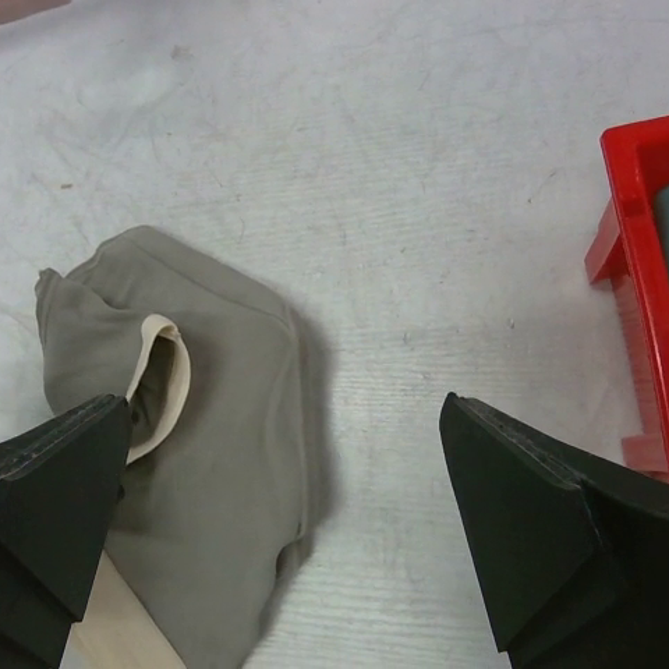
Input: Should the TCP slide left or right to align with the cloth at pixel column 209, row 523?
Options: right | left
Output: left
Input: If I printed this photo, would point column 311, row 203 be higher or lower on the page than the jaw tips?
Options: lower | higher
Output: higher
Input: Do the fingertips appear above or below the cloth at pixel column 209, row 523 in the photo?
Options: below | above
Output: above
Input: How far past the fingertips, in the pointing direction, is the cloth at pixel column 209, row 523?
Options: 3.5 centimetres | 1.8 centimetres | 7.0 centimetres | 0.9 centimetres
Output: 3.5 centimetres
